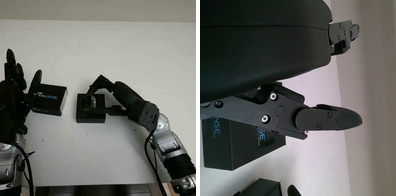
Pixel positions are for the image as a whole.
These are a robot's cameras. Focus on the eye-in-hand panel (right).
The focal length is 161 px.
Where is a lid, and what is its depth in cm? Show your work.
Location: (238, 145)
Opposite edges: (202, 141), (274, 150)
Size in pixels = √((274 − 202)² + (150 − 141)²) = 73 px
Physical size ≈ 6.8 cm
Depth = focal length × physical size / size in pixels = 161 × 6.8 / 73 = 15.0 cm
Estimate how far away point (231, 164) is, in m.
0.133
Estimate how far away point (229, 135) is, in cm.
13.4
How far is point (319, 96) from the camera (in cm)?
35.7
